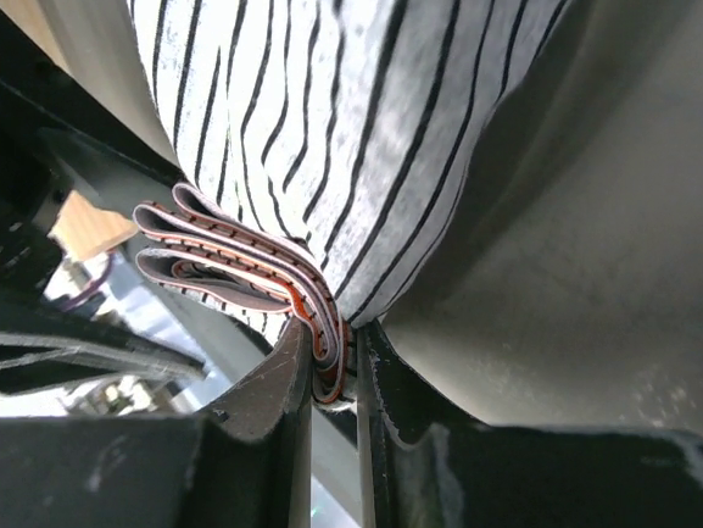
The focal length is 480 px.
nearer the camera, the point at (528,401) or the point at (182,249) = the point at (528,401)
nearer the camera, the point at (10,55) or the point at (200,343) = the point at (10,55)
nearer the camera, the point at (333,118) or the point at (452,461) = the point at (452,461)
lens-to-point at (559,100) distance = 2.6 in
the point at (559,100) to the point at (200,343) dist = 14.5 in
